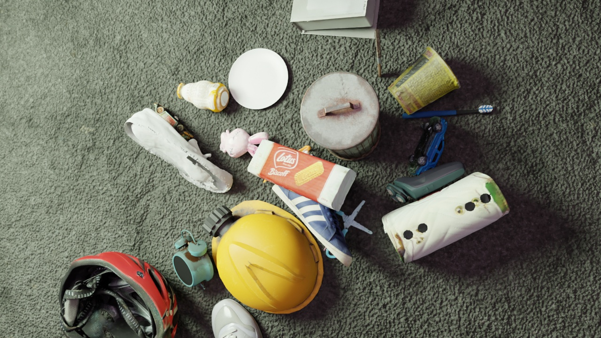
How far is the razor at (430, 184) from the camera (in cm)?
79.2
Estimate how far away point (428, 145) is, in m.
0.804
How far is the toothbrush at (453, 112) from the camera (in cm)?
84.2
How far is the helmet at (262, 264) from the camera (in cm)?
83.9
